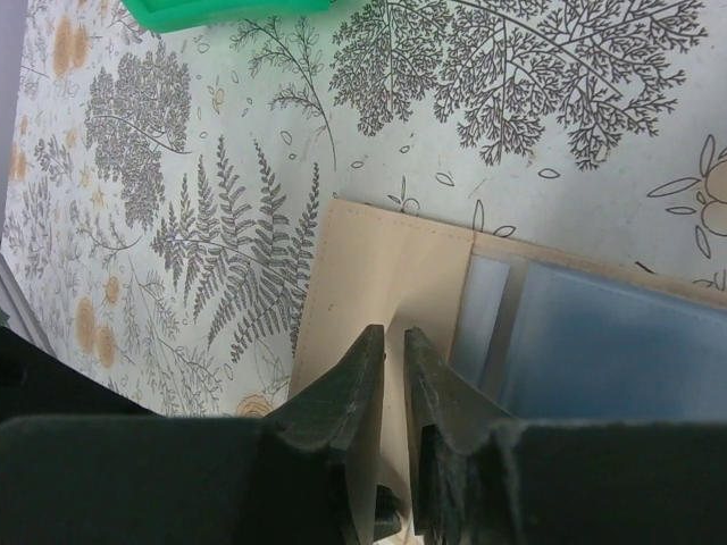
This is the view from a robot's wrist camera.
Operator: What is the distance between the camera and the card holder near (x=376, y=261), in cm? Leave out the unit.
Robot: 16.5
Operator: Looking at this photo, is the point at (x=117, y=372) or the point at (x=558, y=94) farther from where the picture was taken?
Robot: point at (x=117, y=372)
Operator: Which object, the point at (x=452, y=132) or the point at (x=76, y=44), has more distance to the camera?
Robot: point at (x=76, y=44)
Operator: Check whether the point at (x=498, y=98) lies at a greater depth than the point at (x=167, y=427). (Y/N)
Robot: Y
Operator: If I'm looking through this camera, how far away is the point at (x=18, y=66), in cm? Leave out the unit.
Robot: 50.6
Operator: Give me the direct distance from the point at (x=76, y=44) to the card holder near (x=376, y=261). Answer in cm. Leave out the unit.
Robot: 34.6
